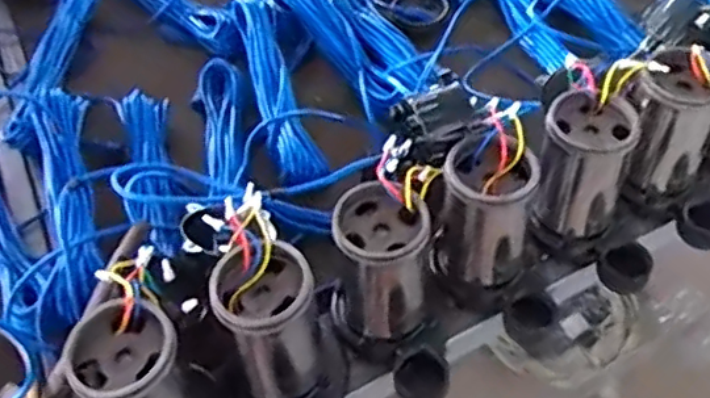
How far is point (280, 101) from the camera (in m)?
0.989
